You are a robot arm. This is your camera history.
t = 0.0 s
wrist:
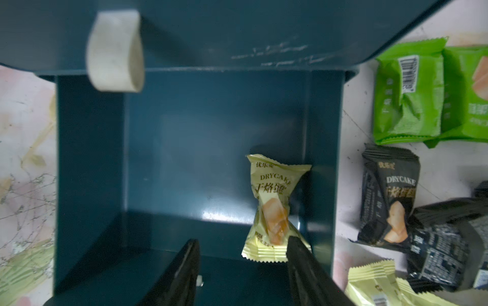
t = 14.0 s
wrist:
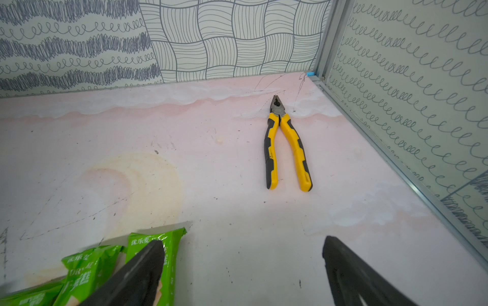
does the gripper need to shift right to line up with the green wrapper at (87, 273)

no

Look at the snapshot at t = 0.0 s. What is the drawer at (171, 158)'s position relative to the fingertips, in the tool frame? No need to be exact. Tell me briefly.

3 inches to the left, 0 inches up and 3 inches forward.

